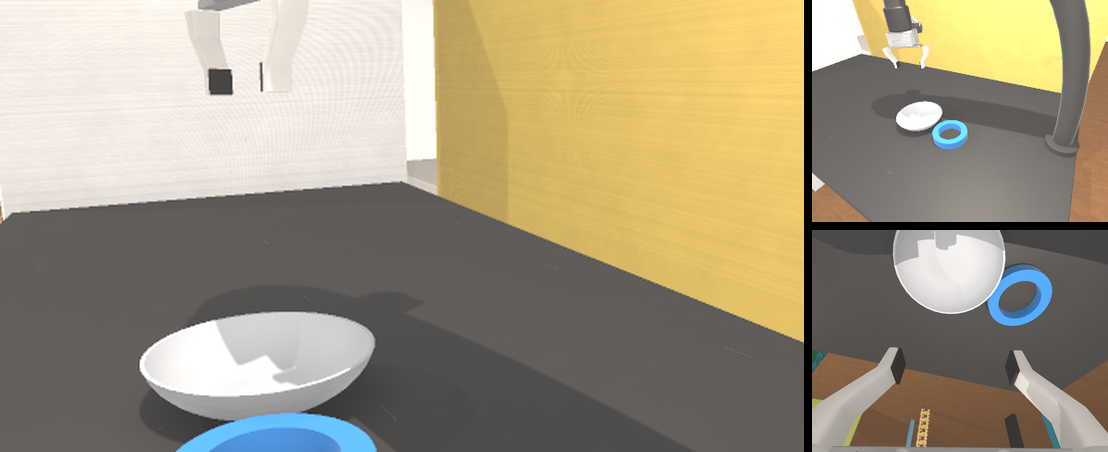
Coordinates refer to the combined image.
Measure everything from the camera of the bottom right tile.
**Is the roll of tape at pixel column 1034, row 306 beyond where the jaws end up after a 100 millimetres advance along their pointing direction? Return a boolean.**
true

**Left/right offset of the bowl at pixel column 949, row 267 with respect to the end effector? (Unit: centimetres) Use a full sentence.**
I need to move sideways to line up with the bowl at pixel column 949, row 267, and the move is 1.5 centimetres to the left.

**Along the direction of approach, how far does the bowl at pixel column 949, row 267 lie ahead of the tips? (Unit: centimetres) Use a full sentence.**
Ignoring sideways offset, the bowl at pixel column 949, row 267 is ahead of the fingertips along the tool axis by 20.9 centimetres.

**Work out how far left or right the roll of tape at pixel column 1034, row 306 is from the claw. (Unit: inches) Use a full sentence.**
For the fingers to line up with the roll of tape at pixel column 1034, row 306, the hand should shift 5.7 inches to the right.

